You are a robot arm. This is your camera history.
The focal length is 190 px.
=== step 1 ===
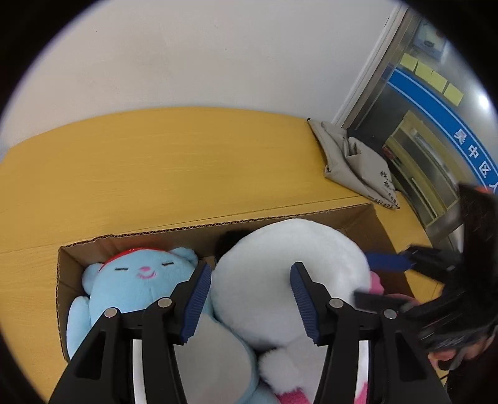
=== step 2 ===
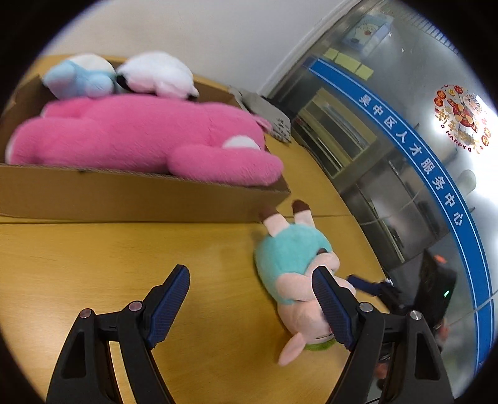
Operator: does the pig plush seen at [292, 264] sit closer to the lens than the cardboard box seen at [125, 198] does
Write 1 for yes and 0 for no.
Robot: 0
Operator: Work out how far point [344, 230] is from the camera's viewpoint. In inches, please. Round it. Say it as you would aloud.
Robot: Twenty-four inches.
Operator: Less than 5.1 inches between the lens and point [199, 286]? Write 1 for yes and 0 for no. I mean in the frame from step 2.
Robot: 0
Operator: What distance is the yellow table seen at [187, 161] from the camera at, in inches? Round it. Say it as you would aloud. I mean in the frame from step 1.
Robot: Fourteen inches.
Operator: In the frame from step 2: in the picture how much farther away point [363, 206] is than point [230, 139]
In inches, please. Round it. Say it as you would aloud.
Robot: Eighteen inches.
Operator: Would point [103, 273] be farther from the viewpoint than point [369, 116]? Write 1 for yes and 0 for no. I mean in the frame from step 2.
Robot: 0
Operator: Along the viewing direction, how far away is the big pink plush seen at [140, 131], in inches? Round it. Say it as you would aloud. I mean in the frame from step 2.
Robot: Seven inches.
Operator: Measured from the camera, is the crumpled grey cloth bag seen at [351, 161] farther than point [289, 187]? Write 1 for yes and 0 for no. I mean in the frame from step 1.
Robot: 1
